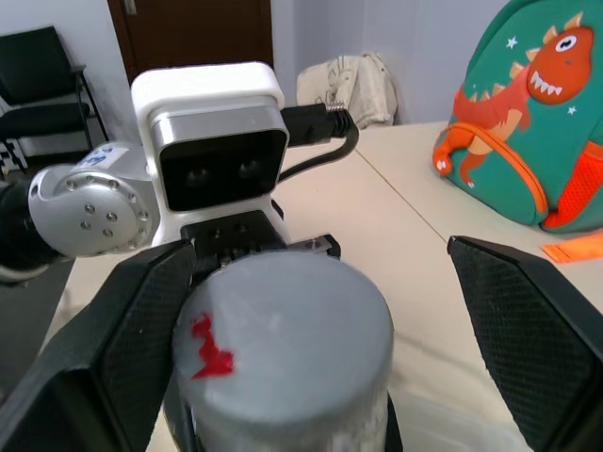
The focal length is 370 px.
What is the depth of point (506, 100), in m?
0.459
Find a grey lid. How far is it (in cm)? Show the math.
Pixel: (302, 320)
Edge pixels: (173, 343), (392, 343)
Apparent size = 392 - 173 = 219 px
Real size ~ 4.6 cm
Depth = focal length * real size / apparent size = 370 * 4.6 / 219 = 7.8 cm
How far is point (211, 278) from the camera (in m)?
0.091
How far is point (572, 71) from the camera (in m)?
0.391
